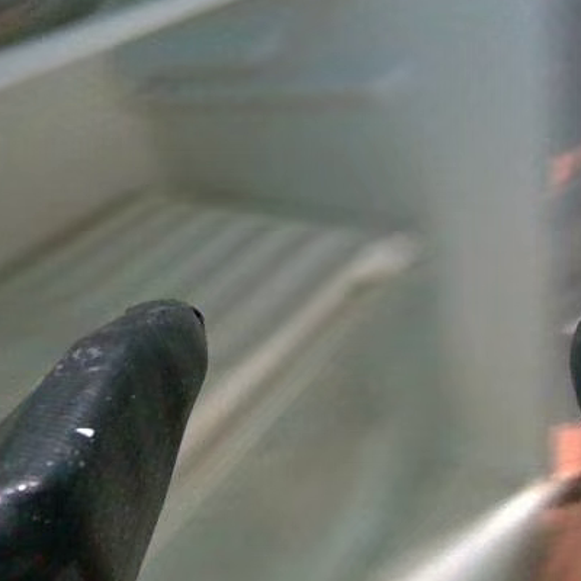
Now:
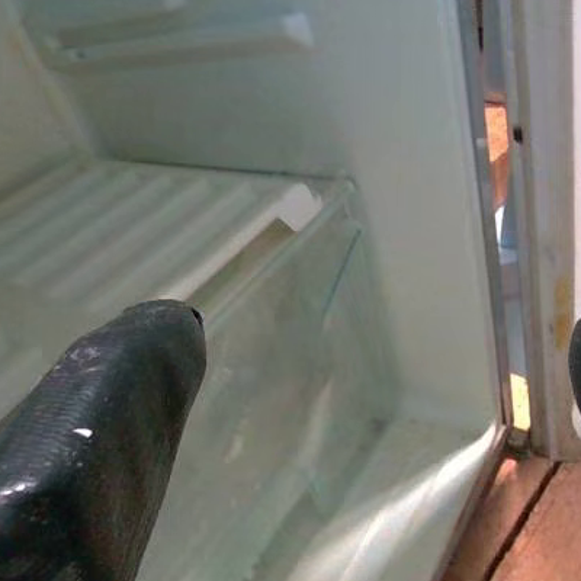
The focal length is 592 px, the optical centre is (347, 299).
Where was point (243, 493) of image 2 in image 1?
[302, 534]
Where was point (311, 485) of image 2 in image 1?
[361, 529]
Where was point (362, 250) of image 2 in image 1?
[426, 299]
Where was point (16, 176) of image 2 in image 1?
[92, 205]
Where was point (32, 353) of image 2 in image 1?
hidden
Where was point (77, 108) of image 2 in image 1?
[154, 143]
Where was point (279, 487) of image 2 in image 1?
[333, 529]
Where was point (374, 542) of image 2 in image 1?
out of view
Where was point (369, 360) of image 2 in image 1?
[422, 406]
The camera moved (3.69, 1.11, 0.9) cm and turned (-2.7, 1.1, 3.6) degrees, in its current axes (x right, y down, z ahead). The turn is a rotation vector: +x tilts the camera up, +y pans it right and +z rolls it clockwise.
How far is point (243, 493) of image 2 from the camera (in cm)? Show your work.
Match in image 1: (302, 534)
Lens distortion: small
With the camera's turn undone = (302, 534) rotated by (2.7, -1.1, -3.6) degrees = (305, 505)
Parallax in x = 305 − 243 = 62 px
Pixels from centre = 305 − 347 = -42 px
Depth = (focal length × move right − pixels from centre × move ahead) ÷ parallax = (592 × 3.69 − (-42) × 0.9) ÷ 62 = (2184.48 − (-37.8)) ÷ 62 = 2222.28 ÷ 62 = 35.8 cm
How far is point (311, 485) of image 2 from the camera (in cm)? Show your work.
Match in image 1: (361, 529)
Lens distortion: small
With the camera's turn undone = (361, 529) rotated by (2.7, -1.1, -3.6) degrees = (363, 496)
Parallax in x = 363 − 311 = 52 px
Pixels from centre = 363 − 347 = 16 px
Depth = (focal length × move right − pixels from centre × move ahead) ÷ parallax = (592 × 3.69 − 16 × 0.9) ÷ 52 = (2184.48 − 14.4) ÷ 52 = 2170.08 ÷ 52 = 41.7 cm
